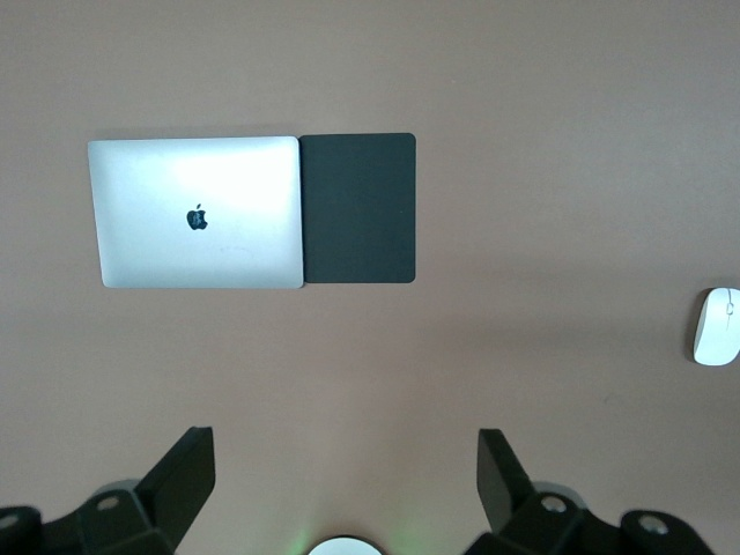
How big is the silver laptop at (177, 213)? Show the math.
Actual span ≈ 30.2 cm
Edges: (95, 216), (300, 211)
Span in pixels = √((300 − 95)² + (216 − 211)²) = 205 px
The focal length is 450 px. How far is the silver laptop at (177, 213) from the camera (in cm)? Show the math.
Distance = focal length × actual span / span in pixels = 450 × 30.2 / 205 = 66.3 cm
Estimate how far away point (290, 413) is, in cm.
69.1
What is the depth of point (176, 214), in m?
0.638
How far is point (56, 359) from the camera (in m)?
0.694
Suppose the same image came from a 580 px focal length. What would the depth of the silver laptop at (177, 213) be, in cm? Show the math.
Distance = focal length × actual span / span in pixels = 580 × 30.2 / 205 = 85.4 cm
